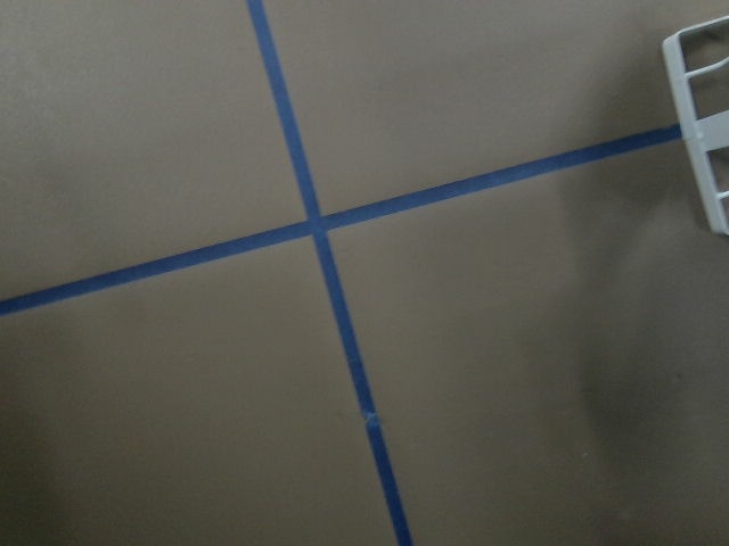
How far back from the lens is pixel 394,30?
Around 13.2in
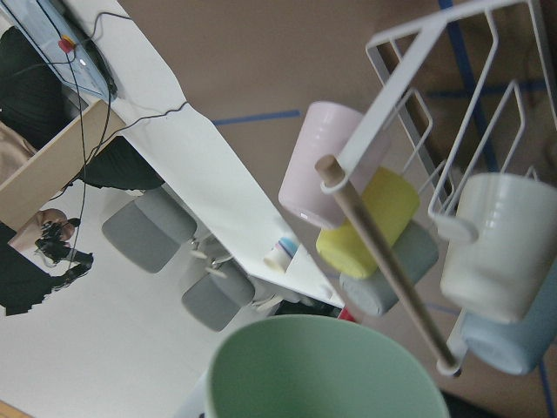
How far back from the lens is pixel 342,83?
Around 16.0in
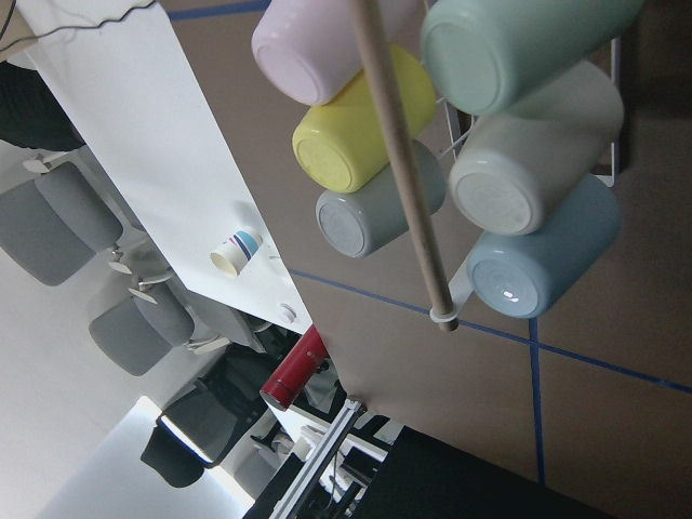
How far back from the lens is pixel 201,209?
Around 42.7in
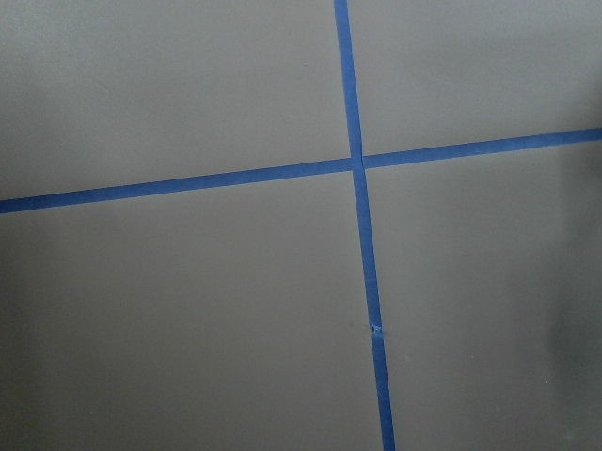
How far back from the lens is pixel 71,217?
Around 13.5in
